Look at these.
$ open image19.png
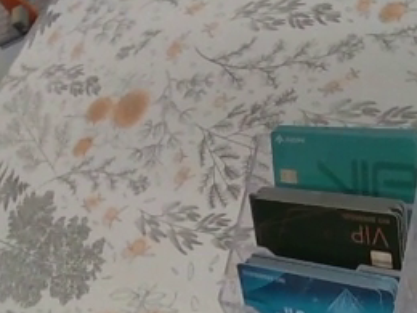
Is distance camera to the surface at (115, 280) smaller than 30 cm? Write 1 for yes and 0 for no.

0

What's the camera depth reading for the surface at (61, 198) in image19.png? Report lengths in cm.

55.2 cm

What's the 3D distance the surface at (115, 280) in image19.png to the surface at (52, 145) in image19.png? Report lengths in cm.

18.6 cm

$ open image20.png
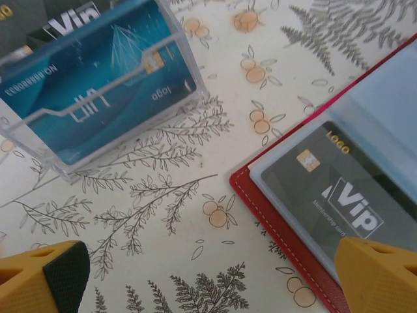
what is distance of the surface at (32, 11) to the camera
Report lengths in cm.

13.0 cm

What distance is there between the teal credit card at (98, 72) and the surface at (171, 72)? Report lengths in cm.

3.9 cm

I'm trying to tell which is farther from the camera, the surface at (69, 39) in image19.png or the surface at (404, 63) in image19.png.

the surface at (69, 39) in image19.png

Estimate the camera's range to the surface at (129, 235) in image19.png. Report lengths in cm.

48.5 cm

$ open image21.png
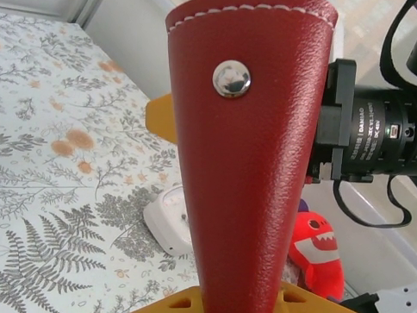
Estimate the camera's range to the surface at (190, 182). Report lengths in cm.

6.3 cm

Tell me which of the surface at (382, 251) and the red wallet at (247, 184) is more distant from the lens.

the surface at (382, 251)

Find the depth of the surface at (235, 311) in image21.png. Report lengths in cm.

5.9 cm

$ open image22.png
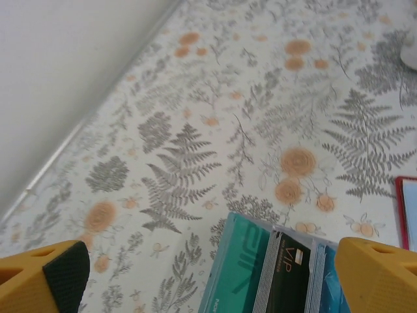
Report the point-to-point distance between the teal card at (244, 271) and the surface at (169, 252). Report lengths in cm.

10.5 cm

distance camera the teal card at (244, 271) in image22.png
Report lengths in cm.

20.2 cm

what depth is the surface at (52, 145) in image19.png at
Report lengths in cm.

60.1 cm

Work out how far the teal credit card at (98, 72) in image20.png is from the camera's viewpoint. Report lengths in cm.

13.6 cm

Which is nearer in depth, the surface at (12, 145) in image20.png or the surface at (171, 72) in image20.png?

the surface at (171, 72) in image20.png

